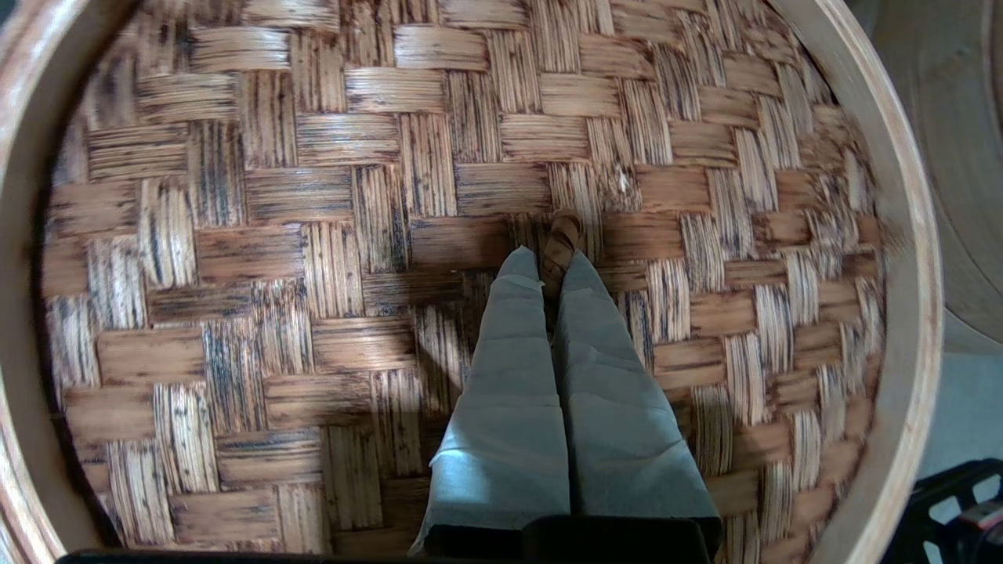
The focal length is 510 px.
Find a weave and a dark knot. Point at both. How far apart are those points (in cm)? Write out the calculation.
Weave: at (314, 236), depth ≈ 13.7 cm
Dark knot: at (560, 237), depth ≈ 14.1 cm
Offset across the image ≈ 6.7 cm
Depth offset = 14.1 − 13.7 = 0.4 cm
Distance = √(offset across the image² + depth offset²) = √(6.7² + 0.4²) = 6.7 cm
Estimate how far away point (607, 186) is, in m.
0.154
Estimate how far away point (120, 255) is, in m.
0.130
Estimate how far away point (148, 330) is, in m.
0.131
